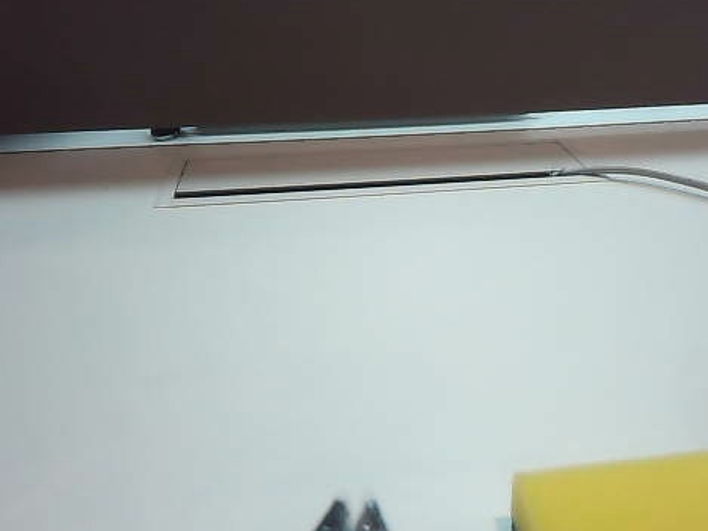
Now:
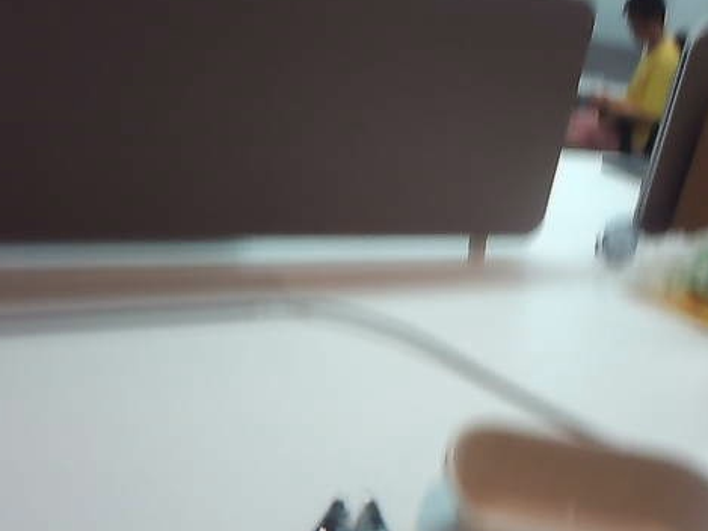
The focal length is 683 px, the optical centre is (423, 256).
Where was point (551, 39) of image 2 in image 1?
out of view
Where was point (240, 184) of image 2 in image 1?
[530, 48]
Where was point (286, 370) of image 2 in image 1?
[591, 227]
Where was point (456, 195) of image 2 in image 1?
out of view
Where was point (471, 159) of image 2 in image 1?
out of view
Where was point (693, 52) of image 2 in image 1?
out of view
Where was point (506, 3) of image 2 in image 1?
out of view
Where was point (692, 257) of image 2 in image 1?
out of view
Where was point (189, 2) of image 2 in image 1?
out of view
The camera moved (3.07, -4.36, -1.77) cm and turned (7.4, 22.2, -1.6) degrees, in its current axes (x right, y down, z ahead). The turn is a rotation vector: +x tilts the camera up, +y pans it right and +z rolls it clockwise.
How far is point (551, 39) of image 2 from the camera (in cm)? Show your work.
Match in image 1: out of view, so can't triangulate
Depth by eye ≈ 83.8 cm
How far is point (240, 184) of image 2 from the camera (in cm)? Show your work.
Match in image 1: (530, 48)
Lens distortion: small
With the camera's turn undone = (530, 48) rotated by (-7.4, -22.2, 1.6) degrees = (267, 139)
Parallax in y = 139 - 184 = -45 px
Pixels from centre = 139 - 256 = -117 px
Depth = (focal length × move down - pixels from centre × move ahead) / parallax = (683 × (-4.36) - (-117) × (-1.77)) / (-45) = (-2977.88 - 207.09) / (-45) = -3184.97 / (-45) = 70.8 cm
